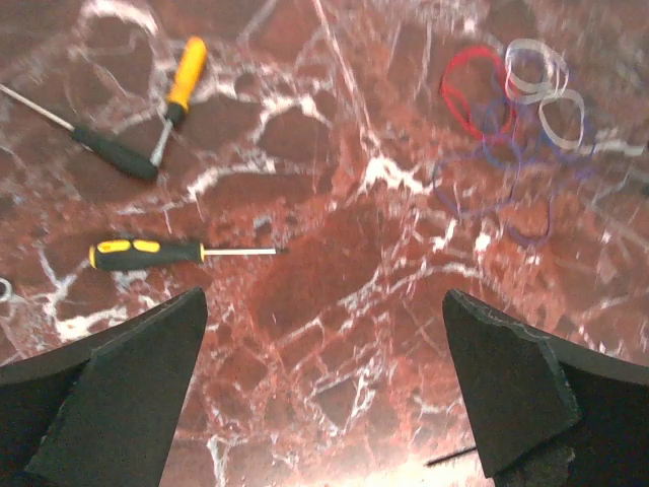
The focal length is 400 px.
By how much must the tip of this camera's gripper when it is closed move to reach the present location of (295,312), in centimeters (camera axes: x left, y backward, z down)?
(2.0, -20.3, 4.3)

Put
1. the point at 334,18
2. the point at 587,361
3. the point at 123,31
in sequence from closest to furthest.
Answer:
the point at 587,361 < the point at 123,31 < the point at 334,18

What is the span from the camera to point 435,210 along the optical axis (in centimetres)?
41.0

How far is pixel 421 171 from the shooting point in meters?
0.416

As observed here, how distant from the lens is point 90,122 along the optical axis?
34.0 cm

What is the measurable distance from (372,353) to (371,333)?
0.060 ft

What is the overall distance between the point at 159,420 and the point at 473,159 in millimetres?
413

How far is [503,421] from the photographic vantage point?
9.9 cm

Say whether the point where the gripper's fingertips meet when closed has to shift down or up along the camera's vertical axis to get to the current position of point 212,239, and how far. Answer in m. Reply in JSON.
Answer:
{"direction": "up", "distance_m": 0.022}

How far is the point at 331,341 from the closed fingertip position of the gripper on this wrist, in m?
0.217

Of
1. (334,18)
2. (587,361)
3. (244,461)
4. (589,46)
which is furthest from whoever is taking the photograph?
(589,46)

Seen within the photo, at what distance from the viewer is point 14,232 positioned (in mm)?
309

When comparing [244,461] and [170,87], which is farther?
[170,87]

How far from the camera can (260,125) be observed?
1.247 ft

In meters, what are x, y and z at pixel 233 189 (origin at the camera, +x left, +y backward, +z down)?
(0.084, -0.361, -0.050)

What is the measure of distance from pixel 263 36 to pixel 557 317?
426 mm

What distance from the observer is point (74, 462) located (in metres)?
0.073

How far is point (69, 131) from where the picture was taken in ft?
1.095

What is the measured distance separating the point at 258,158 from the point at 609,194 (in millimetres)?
423

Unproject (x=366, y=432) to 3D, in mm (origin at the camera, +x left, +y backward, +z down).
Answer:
(-36, -347, 165)

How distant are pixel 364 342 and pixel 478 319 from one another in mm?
257

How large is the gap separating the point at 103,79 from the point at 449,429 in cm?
44.7

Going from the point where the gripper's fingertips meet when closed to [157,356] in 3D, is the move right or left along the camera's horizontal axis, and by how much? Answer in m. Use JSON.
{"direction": "left", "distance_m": 0.039}

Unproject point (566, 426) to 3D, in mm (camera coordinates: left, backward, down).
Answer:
(-45, -73, 34)

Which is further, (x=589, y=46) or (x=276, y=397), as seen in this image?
(x=589, y=46)

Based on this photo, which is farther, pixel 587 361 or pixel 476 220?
pixel 476 220

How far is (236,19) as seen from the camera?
39.7 cm
